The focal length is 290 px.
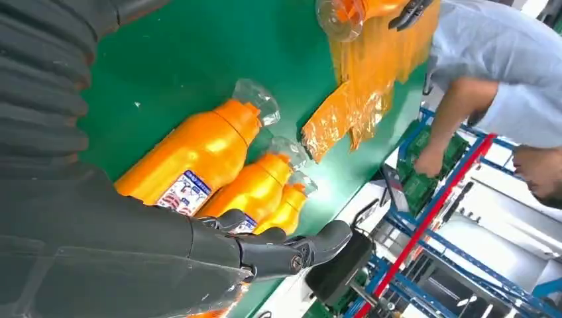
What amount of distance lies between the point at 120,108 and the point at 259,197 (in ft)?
0.639

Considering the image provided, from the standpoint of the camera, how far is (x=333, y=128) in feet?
1.799

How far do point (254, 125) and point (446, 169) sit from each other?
3.019 meters

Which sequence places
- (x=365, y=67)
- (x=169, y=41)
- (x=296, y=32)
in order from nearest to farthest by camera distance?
(x=169, y=41) < (x=296, y=32) < (x=365, y=67)

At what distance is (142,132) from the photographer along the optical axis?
28.5 centimetres

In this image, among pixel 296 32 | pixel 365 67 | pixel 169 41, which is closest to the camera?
pixel 169 41

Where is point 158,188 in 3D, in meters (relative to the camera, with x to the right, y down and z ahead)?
(-0.113, 0.026, 0.264)

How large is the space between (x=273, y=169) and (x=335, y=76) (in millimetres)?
200

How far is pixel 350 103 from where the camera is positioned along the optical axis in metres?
0.549

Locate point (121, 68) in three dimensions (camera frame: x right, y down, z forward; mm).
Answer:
(-135, -78, 242)

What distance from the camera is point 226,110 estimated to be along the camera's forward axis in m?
0.298

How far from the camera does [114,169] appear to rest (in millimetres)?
281

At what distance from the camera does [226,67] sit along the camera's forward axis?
0.317 meters

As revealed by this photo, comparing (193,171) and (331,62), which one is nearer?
(193,171)

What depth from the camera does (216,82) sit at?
1.041ft

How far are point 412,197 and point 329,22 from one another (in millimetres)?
2588

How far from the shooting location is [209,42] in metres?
0.288

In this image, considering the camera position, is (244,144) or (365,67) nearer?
(244,144)

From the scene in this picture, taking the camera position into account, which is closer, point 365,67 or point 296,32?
point 296,32

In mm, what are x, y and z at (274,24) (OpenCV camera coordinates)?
(-7, -159, 335)

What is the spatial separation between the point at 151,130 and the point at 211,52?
0.102m

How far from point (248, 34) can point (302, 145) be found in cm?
23.9

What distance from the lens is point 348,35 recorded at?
37.9 cm
